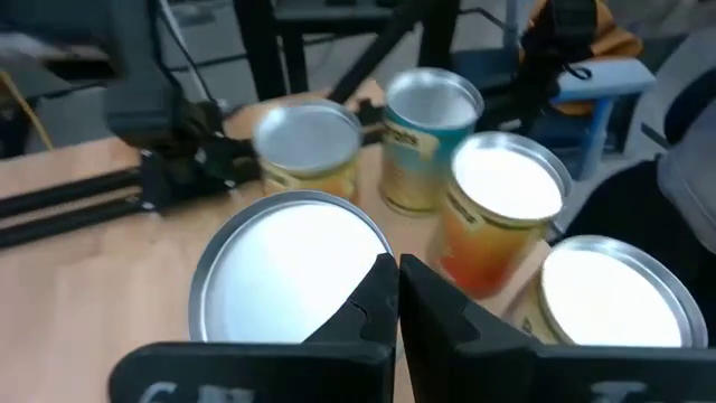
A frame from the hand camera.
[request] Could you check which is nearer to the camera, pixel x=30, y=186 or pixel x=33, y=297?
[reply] Pixel x=33, y=297
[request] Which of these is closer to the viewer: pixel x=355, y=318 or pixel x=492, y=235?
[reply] Pixel x=355, y=318
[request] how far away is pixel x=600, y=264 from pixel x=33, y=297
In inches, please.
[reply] ~22 inches
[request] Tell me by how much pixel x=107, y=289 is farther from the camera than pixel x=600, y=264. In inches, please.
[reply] ~9 inches
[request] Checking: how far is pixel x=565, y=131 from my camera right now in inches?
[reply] ~40 inches
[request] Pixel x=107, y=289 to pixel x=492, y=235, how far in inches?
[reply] ~17 inches
